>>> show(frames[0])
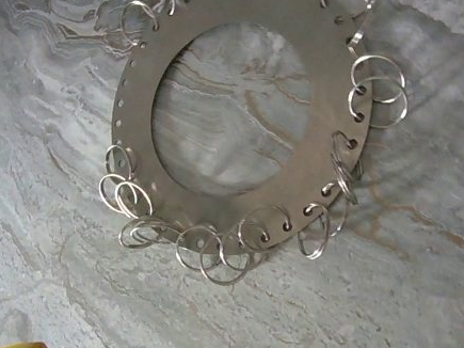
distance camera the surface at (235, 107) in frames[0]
approx. 20.4 centimetres
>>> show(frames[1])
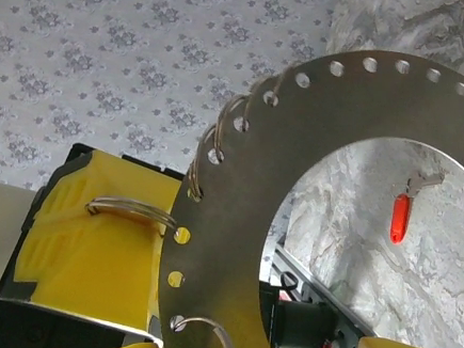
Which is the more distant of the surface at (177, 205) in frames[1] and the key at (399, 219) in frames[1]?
the key at (399, 219) in frames[1]
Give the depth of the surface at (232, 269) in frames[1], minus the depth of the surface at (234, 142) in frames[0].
-9.2 centimetres
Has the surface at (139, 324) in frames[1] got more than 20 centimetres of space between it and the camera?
no
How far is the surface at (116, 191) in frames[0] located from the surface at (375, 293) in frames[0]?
approx. 13.6 centimetres
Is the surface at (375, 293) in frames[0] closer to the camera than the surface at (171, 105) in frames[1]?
yes
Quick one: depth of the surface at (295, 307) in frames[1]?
approx. 47.9 centimetres
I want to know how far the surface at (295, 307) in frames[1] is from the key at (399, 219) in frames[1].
approx. 16.8 centimetres
